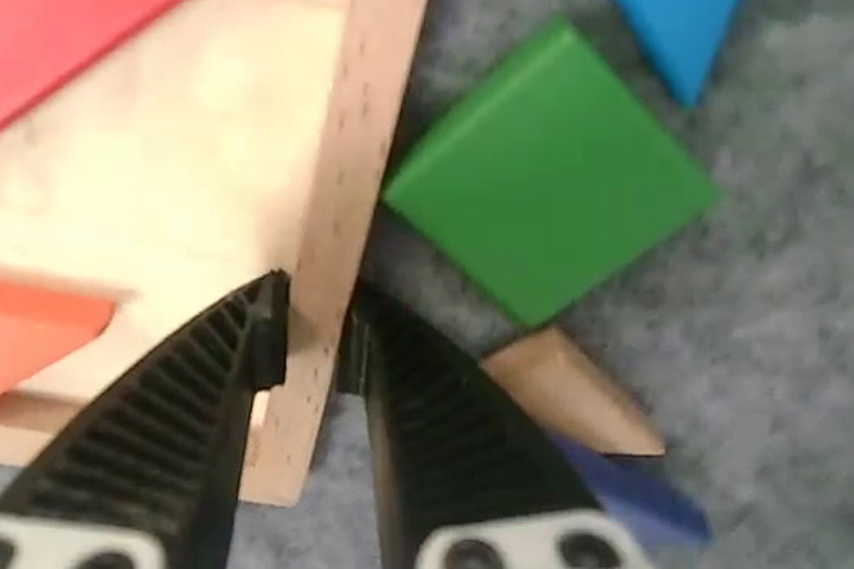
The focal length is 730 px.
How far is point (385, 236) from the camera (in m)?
0.118
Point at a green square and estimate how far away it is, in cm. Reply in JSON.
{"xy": [547, 178], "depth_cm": 10.2}
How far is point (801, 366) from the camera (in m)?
0.127
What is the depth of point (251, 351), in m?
0.107
